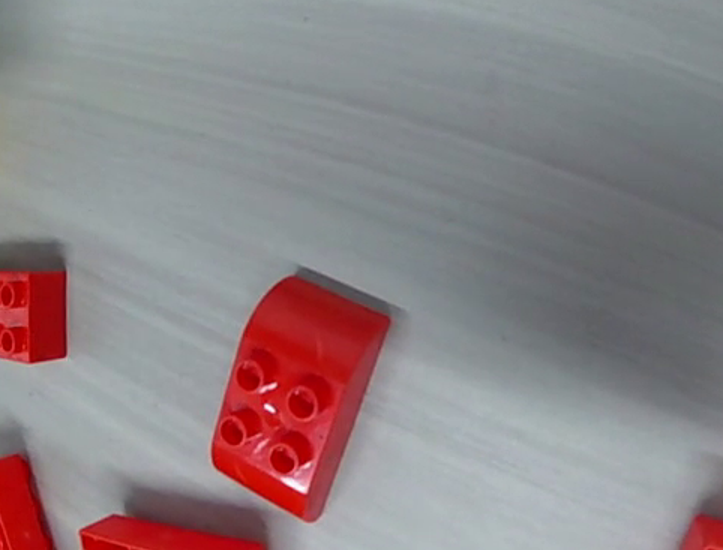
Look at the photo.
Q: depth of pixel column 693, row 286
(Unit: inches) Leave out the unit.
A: 5.5
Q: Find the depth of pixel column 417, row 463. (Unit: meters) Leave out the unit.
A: 0.165
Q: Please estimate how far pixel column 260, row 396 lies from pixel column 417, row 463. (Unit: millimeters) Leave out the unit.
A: 46
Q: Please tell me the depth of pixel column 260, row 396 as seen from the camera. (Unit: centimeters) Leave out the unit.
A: 16.0
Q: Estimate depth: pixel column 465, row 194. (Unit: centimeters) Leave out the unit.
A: 16.0
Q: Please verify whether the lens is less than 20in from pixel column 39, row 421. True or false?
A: True.
